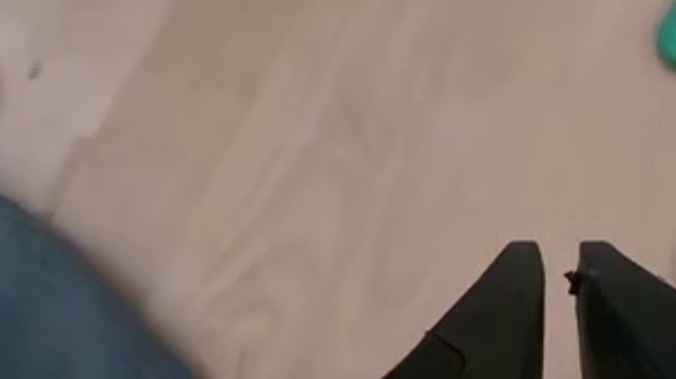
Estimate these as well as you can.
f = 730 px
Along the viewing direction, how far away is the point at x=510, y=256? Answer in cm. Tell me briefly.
The point at x=510, y=256 appears at a camera distance of 9.8 cm.
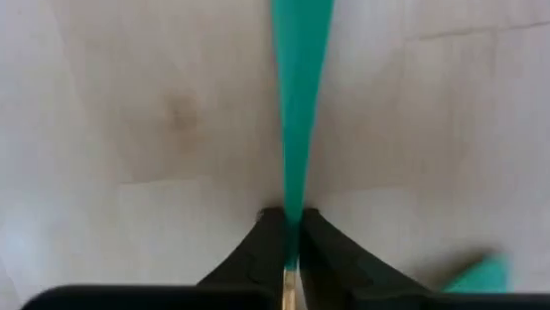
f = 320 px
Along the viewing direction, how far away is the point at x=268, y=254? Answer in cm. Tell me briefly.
The point at x=268, y=254 appears at a camera distance of 6.8 cm.
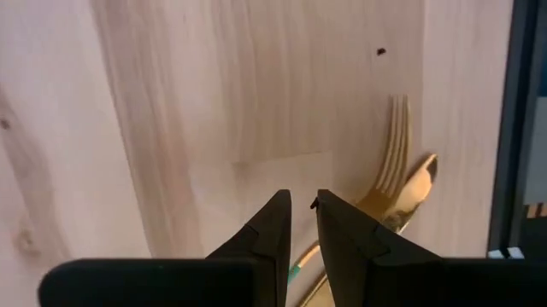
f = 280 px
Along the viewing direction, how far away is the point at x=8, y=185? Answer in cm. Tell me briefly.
The point at x=8, y=185 appears at a camera distance of 12.3 cm.
